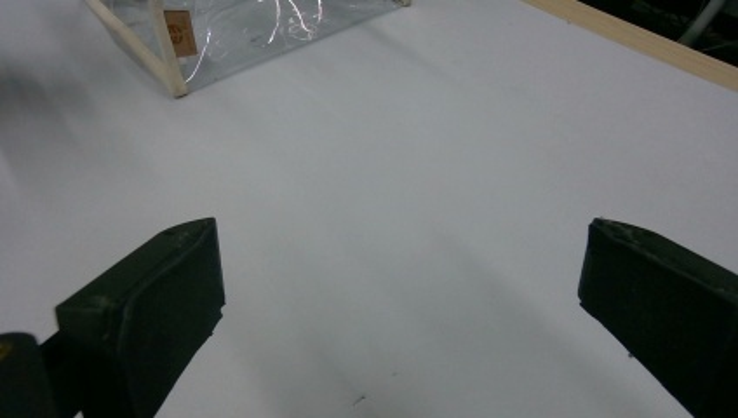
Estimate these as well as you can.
Prompt: How far is the surface at (434, 89) from the bag @ (242, 33), in centimetres? Roughly is fine.
Response: 18 centimetres

Prompt: In terms of distance from the camera, by what margin does the bag @ (242, 33) exceed the surface at (178, 283), in centimetres? Roughly is fine.
Response: 27 centimetres

Prompt: Report the point-to-point distance between the surface at (178, 283) and the surface at (54, 194). I need it in centimetres. Roughly is fine.
Response: 23 centimetres

Prompt: i need the depth for the surface at (434, 89)
I need it in centimetres. Roughly is fine.
Response: 30 centimetres

Prompt: If I'm looking through this camera, how far away is the surface at (664, 319), in centimetres? Roughly is fine.
Response: 7 centimetres

Prompt: How far away does the surface at (387, 197) sit from the point where this was shot, in centimetres? Roughly is fine.
Response: 24 centimetres

Prompt: Less than 43 centimetres from the camera: is that where the surface at (54, 194) is?
Response: yes

Prompt: How far away does the surface at (719, 140) sit from the point where this was shot, in centimetres? Roughly is fine.
Response: 27 centimetres

